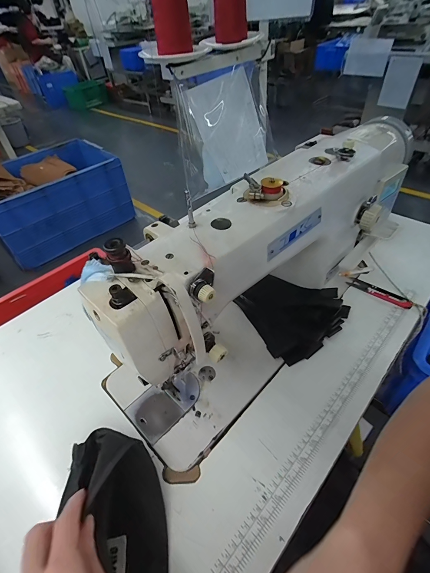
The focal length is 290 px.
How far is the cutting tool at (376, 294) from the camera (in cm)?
49.2
